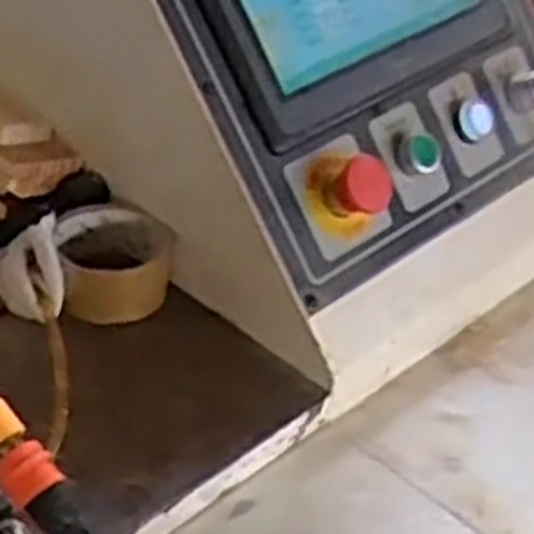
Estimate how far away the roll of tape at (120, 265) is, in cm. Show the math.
Edges: (114, 202), (114, 326)
Real span ≈ 8.7 cm
Span in pixels = 326 − 202 = 124 px
Focal length ≈ 1120 px
Distance = focal length × real span / span in pixels = 1120 × 8.7 / 124 = 78.6 cm
